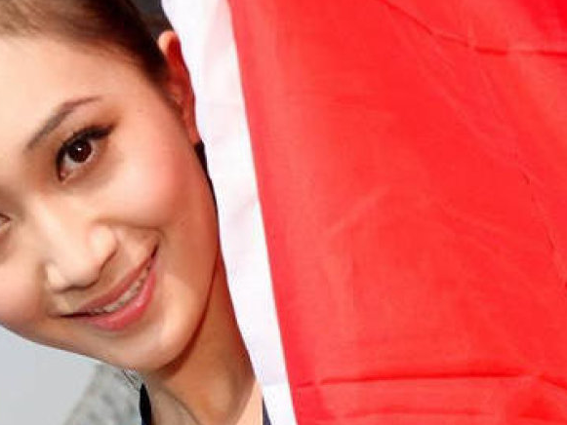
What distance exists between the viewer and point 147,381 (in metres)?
1.04

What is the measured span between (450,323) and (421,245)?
0.05m

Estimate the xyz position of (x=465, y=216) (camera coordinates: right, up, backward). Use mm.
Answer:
(102, -3, -752)

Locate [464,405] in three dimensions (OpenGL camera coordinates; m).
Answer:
(0.09, -0.10, -0.70)

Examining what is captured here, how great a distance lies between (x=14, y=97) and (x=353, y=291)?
0.93 ft

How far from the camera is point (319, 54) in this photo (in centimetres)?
76

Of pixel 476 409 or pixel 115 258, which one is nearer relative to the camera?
pixel 476 409

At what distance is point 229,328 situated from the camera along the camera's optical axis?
975 mm

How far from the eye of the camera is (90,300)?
0.90 meters

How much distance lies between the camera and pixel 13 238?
89 centimetres

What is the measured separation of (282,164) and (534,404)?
0.62 ft

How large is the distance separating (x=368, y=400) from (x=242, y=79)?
0.20 meters

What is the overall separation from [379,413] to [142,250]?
0.83 ft

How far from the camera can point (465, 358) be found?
706 mm

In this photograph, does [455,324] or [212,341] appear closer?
[455,324]

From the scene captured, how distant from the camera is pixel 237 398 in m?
1.00

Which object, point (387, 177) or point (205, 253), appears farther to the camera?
point (205, 253)

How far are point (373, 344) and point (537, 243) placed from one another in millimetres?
142

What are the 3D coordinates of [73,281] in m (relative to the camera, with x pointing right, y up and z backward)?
(-0.14, -0.05, -0.87)

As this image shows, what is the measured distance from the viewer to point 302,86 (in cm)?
75

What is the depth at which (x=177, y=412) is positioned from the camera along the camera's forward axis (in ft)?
3.47
